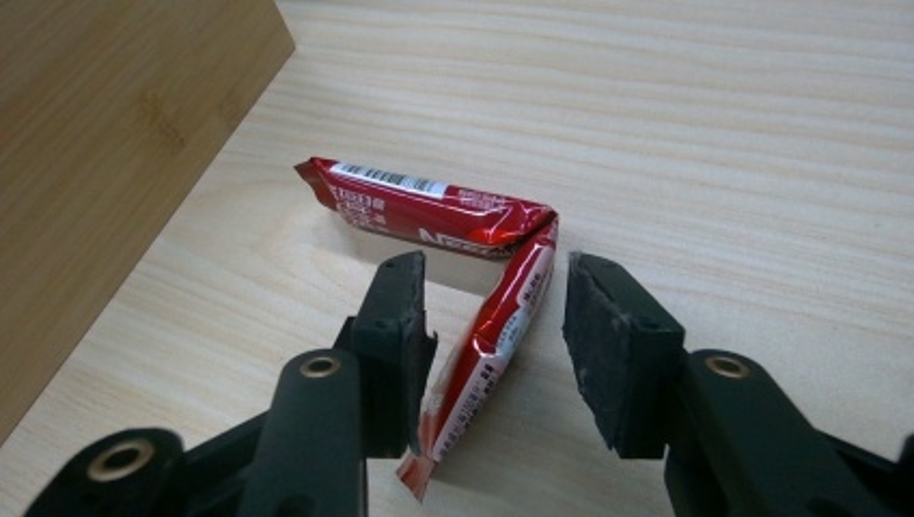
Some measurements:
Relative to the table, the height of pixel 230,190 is zero centimetres.
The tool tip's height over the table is two centimetres.
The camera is twelve centimetres above the table.
